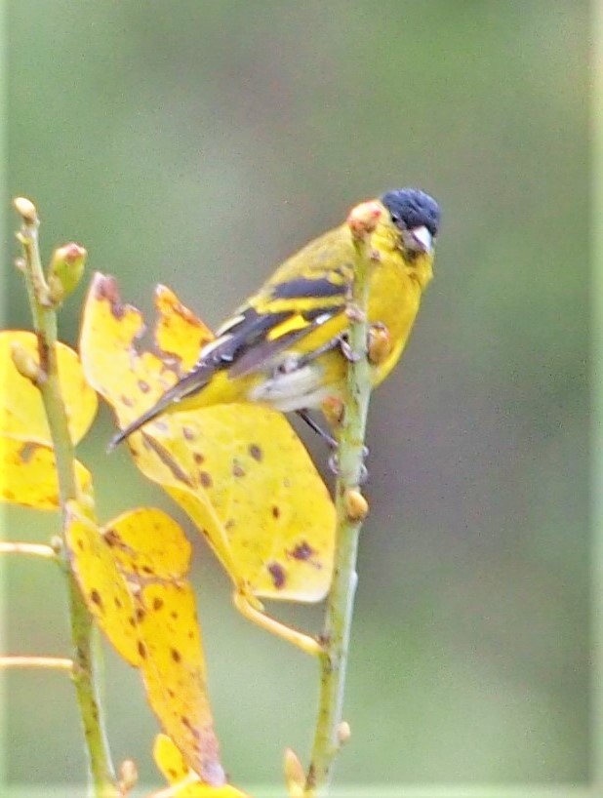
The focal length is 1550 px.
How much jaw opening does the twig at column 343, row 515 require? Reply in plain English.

I'd estimate 0.6cm.

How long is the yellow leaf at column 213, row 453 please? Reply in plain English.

Best guess, 9.9cm.

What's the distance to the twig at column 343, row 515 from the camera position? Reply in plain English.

It's 35.1cm away.

